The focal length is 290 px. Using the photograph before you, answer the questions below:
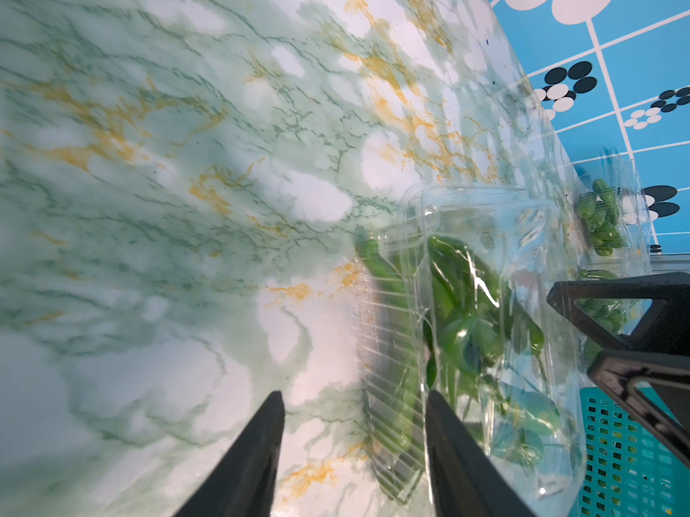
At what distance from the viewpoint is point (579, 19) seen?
1.025ft

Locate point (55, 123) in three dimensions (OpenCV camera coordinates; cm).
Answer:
(-9.4, -4.1, 9.3)

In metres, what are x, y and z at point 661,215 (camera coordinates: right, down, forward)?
(0.646, -0.082, 0.577)

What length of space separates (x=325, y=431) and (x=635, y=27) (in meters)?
0.494

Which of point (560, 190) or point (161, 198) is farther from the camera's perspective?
point (560, 190)

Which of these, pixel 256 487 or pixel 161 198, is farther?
pixel 161 198

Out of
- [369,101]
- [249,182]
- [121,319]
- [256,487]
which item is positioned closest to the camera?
[256,487]

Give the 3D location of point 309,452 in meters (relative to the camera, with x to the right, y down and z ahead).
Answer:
(-0.017, 0.089, 0.148)

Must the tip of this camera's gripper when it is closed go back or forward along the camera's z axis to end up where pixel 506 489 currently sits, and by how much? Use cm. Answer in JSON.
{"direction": "back", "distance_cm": 3.5}

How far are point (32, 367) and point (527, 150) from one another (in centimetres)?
44.4

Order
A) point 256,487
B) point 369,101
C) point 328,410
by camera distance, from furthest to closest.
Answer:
point 369,101, point 328,410, point 256,487

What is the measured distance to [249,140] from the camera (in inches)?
5.26

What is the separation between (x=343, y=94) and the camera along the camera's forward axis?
170 millimetres

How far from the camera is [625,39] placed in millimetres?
319

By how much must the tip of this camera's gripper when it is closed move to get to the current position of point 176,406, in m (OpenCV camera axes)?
(-0.065, 0.006, 0.015)

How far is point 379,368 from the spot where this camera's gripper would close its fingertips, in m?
0.078

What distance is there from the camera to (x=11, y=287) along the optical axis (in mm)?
87

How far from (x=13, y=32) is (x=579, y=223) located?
62.8 centimetres

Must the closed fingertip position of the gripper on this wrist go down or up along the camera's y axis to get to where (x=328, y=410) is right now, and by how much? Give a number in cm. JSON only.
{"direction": "down", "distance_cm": 2.9}

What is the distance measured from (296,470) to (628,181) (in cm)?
63.4

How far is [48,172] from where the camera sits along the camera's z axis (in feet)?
0.303

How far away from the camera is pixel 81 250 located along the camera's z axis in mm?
97

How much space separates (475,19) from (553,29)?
0.125 metres

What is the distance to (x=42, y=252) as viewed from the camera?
3.60 inches

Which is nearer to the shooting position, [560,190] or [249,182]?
[249,182]

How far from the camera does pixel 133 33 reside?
107 millimetres
